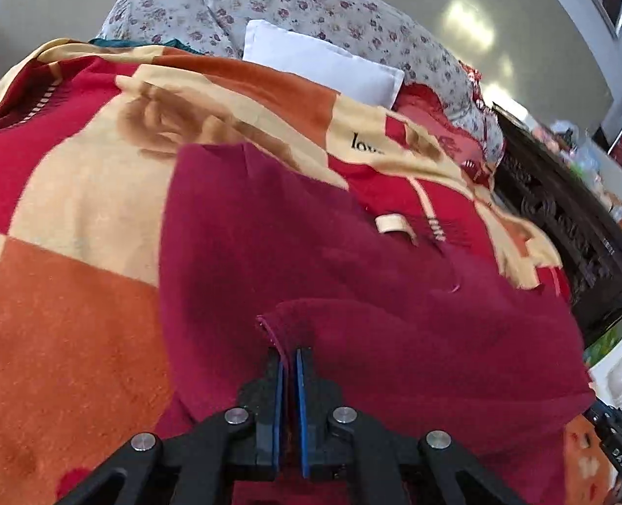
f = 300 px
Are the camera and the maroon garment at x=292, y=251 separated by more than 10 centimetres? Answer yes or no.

yes

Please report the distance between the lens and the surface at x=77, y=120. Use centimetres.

~17.5 centimetres

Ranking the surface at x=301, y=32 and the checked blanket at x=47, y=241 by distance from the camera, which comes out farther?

the surface at x=301, y=32

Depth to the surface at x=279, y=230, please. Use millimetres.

~155 millimetres

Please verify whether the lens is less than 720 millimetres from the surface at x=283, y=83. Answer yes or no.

yes

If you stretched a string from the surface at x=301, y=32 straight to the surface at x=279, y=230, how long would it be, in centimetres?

~72.4 centimetres

